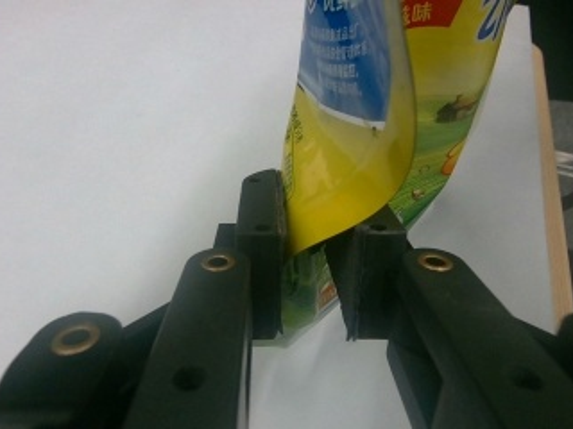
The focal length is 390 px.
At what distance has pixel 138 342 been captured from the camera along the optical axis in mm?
67

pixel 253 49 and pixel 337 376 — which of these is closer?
pixel 337 376

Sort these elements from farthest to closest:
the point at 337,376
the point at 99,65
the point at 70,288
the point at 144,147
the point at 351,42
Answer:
the point at 99,65 > the point at 144,147 > the point at 70,288 > the point at 337,376 > the point at 351,42

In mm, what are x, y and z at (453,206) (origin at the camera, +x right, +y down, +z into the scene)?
(94, -4, 219)

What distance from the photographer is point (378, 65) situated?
0.076 meters

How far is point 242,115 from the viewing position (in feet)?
0.880

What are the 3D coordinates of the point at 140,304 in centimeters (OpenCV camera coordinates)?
(-6.9, 4.3, 18.2)

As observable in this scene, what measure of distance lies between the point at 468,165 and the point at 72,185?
9.39 inches

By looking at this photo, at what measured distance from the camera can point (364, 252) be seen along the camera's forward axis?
83 mm

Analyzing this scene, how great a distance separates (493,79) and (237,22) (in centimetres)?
22.1

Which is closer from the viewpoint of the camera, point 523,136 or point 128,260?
point 128,260

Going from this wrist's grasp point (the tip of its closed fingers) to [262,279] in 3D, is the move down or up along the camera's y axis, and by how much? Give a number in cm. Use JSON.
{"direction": "down", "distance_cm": 1.9}

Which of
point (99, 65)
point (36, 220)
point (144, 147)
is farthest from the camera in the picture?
point (99, 65)

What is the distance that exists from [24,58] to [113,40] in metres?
0.073

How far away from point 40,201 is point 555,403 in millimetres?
249

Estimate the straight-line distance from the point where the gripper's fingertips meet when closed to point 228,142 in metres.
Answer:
0.155

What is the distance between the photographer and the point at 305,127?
0.317ft

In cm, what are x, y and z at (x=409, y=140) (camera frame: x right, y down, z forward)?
(2.5, -1.5, 7.8)

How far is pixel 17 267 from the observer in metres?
0.194

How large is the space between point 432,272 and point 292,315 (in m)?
0.043

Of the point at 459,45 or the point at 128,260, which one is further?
the point at 128,260

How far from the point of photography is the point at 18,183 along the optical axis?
0.230 meters

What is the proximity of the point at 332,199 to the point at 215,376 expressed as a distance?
5.1cm

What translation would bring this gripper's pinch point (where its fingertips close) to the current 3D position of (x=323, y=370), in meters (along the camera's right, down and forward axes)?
(0.013, 0.071, 0.056)

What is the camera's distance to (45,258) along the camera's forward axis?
19.7 cm

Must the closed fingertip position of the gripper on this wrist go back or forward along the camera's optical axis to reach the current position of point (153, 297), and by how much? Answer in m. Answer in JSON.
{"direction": "forward", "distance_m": 0.077}

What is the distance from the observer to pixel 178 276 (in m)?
0.191
